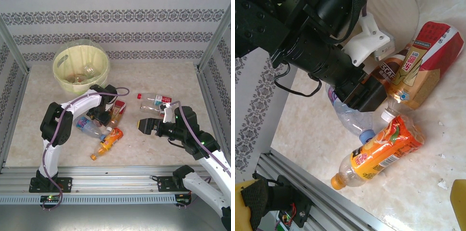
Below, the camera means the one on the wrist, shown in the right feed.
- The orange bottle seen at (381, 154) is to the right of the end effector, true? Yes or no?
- Yes.
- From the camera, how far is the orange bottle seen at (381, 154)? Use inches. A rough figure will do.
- About 12 in.
